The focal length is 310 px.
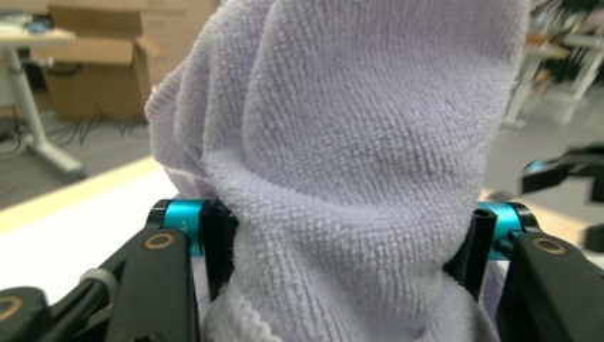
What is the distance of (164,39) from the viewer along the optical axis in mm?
2445

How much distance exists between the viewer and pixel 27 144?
163.8 cm

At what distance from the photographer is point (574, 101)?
12.543ft

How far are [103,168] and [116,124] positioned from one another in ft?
1.955

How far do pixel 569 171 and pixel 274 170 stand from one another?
32.7 cm

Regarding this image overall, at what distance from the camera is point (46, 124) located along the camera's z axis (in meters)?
1.916

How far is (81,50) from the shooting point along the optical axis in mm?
1698

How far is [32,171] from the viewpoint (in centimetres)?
149.2

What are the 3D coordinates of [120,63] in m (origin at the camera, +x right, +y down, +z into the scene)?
(-1.068, -0.631, 1.801)

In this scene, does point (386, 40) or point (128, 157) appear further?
point (128, 157)

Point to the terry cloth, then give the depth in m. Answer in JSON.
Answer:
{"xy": [356, 128], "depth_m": 0.061}

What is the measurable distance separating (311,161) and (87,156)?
1.951m

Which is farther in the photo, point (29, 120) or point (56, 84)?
point (56, 84)

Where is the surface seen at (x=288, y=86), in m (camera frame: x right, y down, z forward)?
(-0.003, -0.017, 0.061)

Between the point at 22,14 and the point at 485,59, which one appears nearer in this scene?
the point at 485,59

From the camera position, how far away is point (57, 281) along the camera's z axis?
241 millimetres

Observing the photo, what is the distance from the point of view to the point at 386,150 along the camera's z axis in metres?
0.060

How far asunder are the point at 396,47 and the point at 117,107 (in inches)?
91.00
